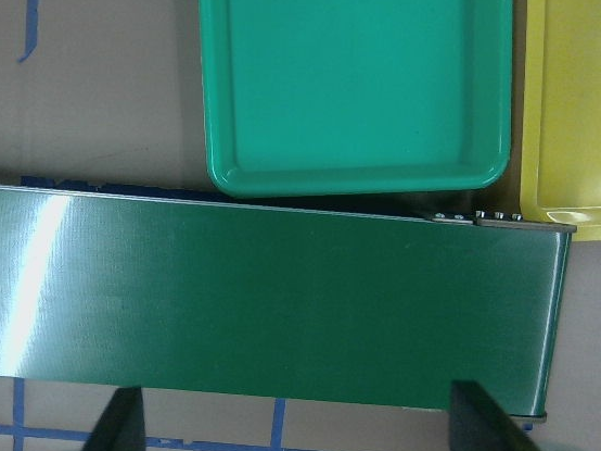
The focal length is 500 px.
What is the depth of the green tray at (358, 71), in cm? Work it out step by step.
Actual size ~ 24.9 cm
Opposite edges: (204, 74), (510, 74)
Size in pixels = 510 - 204 = 306 px
Depth = focal length * actual size / size in pixels = 500 * 24.9 / 306 = 40.7 cm
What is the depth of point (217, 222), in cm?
38.3
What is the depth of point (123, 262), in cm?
38.8
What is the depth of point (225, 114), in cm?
42.6
